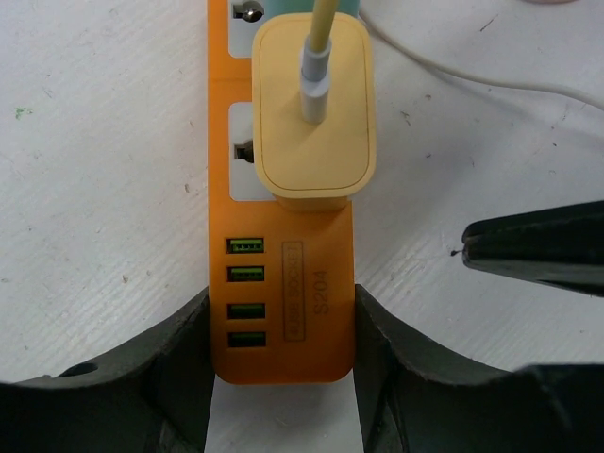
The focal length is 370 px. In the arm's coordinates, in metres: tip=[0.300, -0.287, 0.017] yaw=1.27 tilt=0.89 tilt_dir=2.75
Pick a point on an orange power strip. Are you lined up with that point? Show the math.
Orange power strip: pixel (335, 283)
Where the gripper would land if it went straight down: (287, 290)
Gap right in the picture ≈ 0.014 m
Gap up in the picture ≈ 0.004 m
Picture right, in the arm's axes = (cos(yaw), sin(yaw)) = (cos(1.27), sin(1.27)) = (0.296, 0.955)
Picture up, in the arm's axes = (-sin(yaw), cos(yaw)) = (-0.955, 0.296)
Move = gap right × picture right + gap up × picture up = 0.014 × (0.296, 0.955) + 0.004 × (-0.955, 0.296) = (0.000, 0.015) m
New position = tip + move = (0.300, -0.287) + (0.000, 0.015) = (0.300, -0.272) m
Distance to move = √(0.000² + 0.015²) = 0.015 m
Lined up (within 0.02 m)? 0.015 < 0.02, so yes
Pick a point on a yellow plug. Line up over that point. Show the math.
Yellow plug: pixel (283, 123)
Where the gripper would land if it went straight down: (287, 290)
Gap right in the picture ≈ -0.006 m
Gap up in the picture ≈ 0.046 m
Picture right, in the arm's axes = (cos(yaw), sin(yaw)) = (cos(1.27), sin(1.27)) = (0.296, 0.955)
Picture up, in the arm's axes = (-sin(yaw), cos(yaw)) = (-0.955, 0.296)
Move = gap right × picture right + gap up × picture up = -0.006 × (0.296, 0.955) + 0.046 × (-0.955, 0.296) = (-0.046, 0.008) m
New position = tip + move = (0.300, -0.287) + (-0.046, 0.008) = (0.254, -0.279) m
Distance to move = √((-0.046)² + 0.008²) = 0.047 m
Lined up before moving (within 0.02 m)? 0.047 ≥ 0.02, so no
